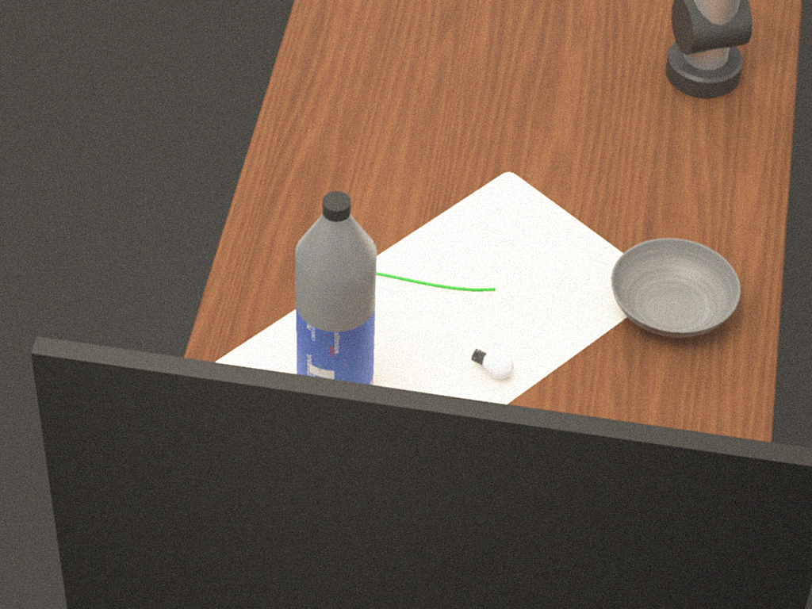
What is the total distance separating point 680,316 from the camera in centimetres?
267.8

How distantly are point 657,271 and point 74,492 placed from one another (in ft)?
2.957

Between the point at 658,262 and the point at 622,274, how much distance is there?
54 millimetres

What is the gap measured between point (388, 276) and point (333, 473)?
2.376 feet

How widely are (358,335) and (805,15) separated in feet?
6.041

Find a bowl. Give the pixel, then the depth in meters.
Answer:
(675, 287), 2.711 meters

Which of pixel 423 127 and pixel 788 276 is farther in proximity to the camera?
pixel 788 276

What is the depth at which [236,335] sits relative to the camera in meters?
2.643

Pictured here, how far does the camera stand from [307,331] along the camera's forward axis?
2.460 m

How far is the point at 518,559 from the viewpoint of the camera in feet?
6.754

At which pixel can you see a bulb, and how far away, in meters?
(494, 362), 2.590 meters

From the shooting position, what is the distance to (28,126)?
148.88 inches

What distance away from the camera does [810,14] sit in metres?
4.040

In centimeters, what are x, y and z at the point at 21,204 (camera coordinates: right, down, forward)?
(-62.4, -16.2, 365.5)

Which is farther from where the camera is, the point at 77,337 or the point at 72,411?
the point at 77,337

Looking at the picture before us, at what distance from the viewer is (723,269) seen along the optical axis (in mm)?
2696

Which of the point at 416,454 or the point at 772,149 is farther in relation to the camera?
the point at 772,149

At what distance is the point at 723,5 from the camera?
9.343 ft

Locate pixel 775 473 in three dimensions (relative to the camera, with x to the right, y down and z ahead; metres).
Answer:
(0.314, 0.143, 1.911)
